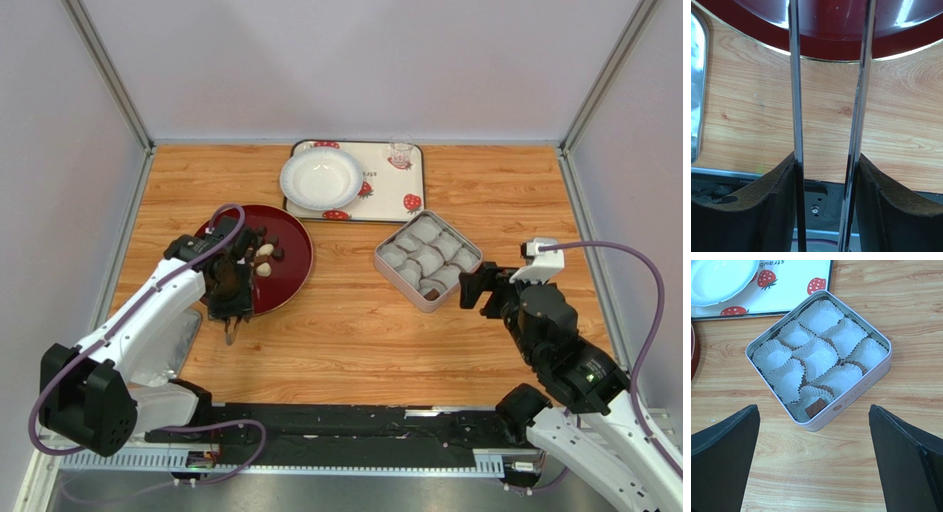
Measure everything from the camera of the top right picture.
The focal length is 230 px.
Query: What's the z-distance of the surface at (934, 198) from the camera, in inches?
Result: 12.6 inches.
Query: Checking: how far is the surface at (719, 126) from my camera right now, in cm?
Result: 26.0 centimetres.
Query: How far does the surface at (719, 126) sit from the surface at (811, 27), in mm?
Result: 152 millimetres.
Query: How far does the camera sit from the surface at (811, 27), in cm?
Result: 18.7 centimetres.
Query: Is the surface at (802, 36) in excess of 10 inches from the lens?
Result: No.
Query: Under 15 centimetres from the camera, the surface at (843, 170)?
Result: No.
